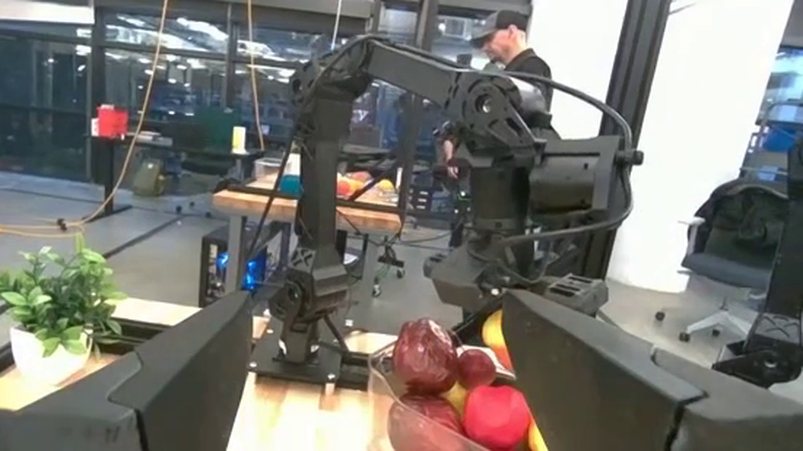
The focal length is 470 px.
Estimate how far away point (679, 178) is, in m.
3.501
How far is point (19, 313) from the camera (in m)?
0.547
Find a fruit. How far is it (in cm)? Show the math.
Location: (424, 361)
Endpoints: (424, 318), (424, 393)
Size in the image = 393 - 318 = 75 px
True size ~ 8.5 cm
Depth = focal length * true size / size in the image = 470 * 8.5 / 75 = 53.3 cm
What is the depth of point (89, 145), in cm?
471.5
